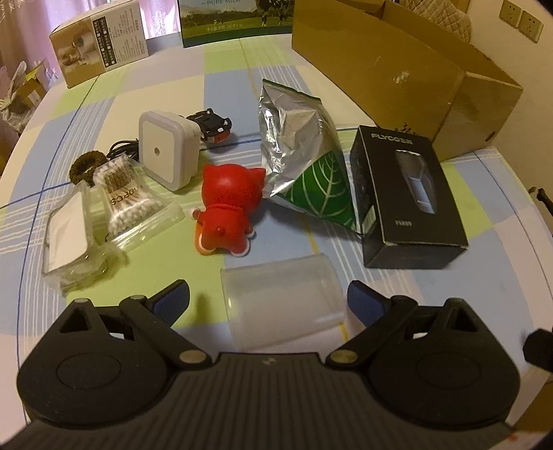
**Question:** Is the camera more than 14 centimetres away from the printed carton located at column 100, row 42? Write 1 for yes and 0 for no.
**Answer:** 1

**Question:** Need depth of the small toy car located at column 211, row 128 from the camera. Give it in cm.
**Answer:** 23.9 centimetres.

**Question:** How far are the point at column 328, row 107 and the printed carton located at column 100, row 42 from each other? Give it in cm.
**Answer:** About 42.7 centimetres.

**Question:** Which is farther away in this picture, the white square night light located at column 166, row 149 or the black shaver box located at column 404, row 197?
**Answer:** Farther: the white square night light

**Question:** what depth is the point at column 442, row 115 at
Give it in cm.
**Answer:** 19.1 centimetres.

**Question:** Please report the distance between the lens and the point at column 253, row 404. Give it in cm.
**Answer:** The depth is 4.5 centimetres.

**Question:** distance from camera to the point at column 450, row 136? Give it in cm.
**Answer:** Around 22.0 centimetres.

